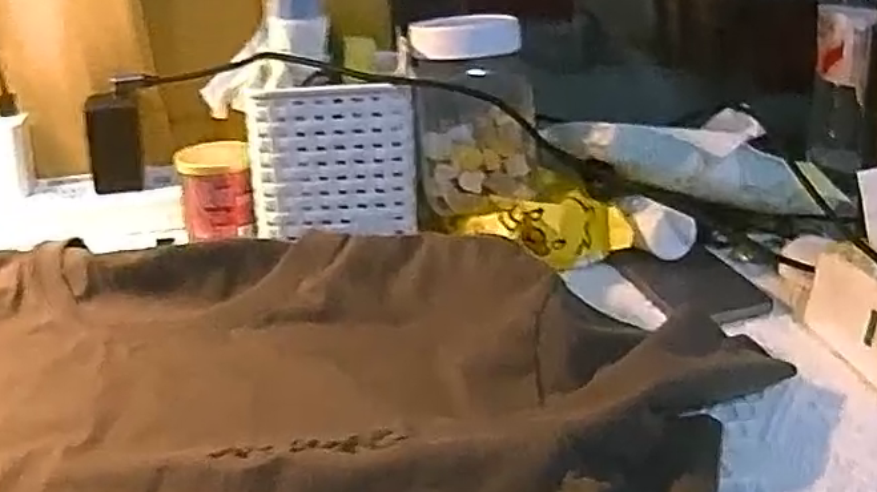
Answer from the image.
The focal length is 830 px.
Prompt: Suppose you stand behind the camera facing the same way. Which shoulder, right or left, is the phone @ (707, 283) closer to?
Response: right

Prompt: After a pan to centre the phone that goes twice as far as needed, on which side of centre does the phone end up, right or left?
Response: left

